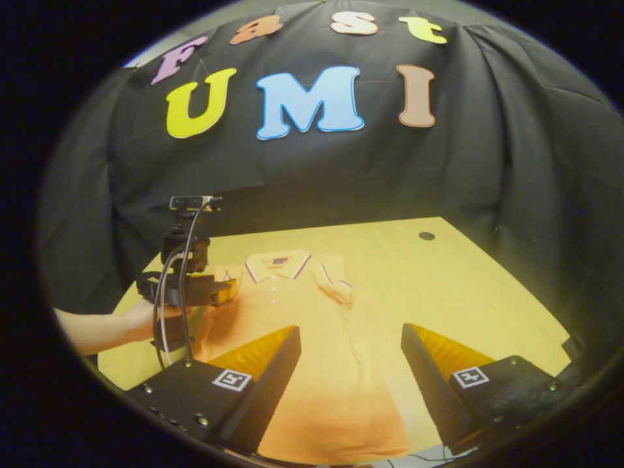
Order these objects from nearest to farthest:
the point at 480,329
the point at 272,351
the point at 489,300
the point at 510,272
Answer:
the point at 272,351
the point at 480,329
the point at 489,300
the point at 510,272

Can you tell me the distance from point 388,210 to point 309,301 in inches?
19.56

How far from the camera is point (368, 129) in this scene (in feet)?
1.884

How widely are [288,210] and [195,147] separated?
0.451 metres

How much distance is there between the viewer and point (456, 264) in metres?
0.393

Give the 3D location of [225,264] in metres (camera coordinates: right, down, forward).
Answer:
(-0.239, 0.090, 0.529)

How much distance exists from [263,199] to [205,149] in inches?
12.19

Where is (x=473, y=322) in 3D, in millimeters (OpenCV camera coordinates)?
(274, 178, 251)

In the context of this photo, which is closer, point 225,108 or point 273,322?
point 273,322

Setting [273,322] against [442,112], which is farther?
[442,112]

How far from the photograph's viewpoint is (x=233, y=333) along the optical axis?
0.315 metres

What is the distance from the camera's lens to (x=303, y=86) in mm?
512

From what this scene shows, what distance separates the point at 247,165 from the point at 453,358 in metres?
0.728

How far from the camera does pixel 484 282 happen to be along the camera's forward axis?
32.2cm

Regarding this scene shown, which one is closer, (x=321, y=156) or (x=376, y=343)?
(x=376, y=343)

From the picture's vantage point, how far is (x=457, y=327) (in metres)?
0.253

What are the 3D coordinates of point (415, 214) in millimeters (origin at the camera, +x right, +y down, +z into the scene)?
(377, -83, 699)

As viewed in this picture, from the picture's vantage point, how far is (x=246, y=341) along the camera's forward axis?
299 mm

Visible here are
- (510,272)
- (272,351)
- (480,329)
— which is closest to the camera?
(272,351)

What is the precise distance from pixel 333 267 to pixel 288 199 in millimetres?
367

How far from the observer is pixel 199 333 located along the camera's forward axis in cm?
31.2

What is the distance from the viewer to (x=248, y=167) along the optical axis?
2.133 feet

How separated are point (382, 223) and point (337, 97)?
1.615 feet
